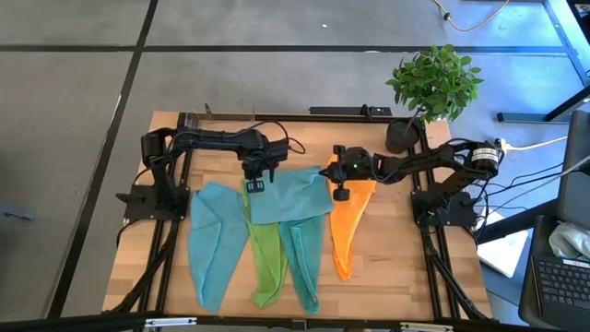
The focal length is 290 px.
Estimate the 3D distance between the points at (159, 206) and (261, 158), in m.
0.379
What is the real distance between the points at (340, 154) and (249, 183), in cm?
31.2
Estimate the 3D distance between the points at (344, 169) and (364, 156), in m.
0.107
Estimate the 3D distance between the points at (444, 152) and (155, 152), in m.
0.696
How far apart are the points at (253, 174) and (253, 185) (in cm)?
3.9
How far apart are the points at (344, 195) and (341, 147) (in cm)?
15.9
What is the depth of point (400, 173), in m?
0.839
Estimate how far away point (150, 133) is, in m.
0.721
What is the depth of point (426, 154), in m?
0.763
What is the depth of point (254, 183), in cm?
94.6
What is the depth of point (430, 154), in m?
0.753
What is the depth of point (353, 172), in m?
0.931
